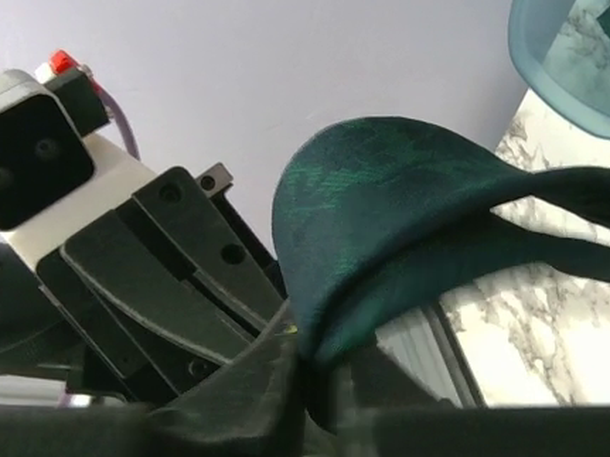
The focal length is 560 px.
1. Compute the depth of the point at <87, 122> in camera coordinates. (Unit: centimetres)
21.0 centimeters.
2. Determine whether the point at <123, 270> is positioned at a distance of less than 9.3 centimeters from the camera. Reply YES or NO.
NO.
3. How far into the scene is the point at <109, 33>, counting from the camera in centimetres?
53.5 centimeters.
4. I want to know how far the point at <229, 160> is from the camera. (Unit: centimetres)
63.0 centimeters.
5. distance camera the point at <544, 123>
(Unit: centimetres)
54.4 centimeters.
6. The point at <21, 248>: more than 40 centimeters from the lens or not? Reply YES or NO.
NO.
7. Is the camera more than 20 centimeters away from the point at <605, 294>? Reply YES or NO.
YES.
